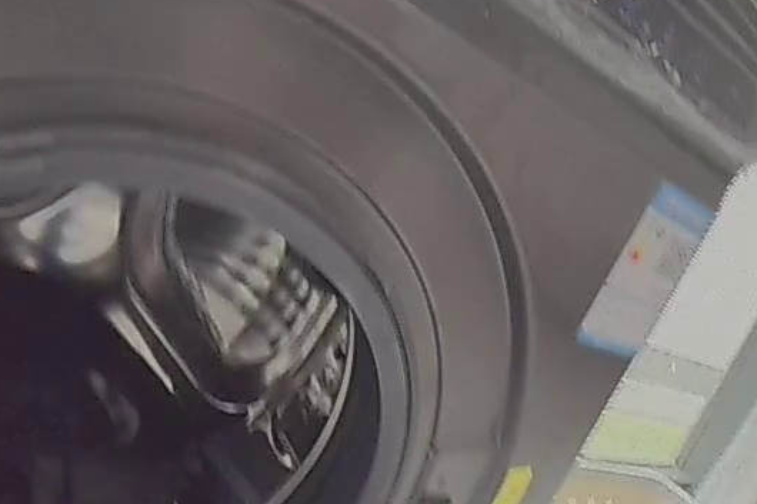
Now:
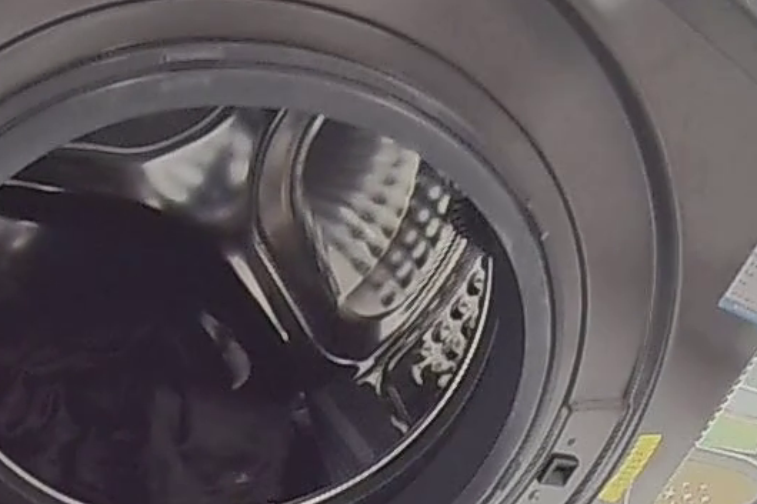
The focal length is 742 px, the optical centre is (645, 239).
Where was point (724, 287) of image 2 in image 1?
[577, 323]
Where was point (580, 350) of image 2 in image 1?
[440, 395]
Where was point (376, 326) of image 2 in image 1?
[262, 370]
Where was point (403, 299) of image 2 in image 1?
[288, 341]
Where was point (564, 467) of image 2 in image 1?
out of view
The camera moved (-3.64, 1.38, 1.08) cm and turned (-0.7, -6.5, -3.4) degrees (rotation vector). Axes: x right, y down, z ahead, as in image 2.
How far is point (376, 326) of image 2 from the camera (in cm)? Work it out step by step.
Same point in image 1: (262, 370)
Lens distortion: too large to triangulate
Estimated depth ≈ 67.1 cm
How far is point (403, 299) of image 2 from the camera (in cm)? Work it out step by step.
Same point in image 1: (288, 341)
Lens distortion: too large to triangulate
Estimated depth ≈ 67.7 cm
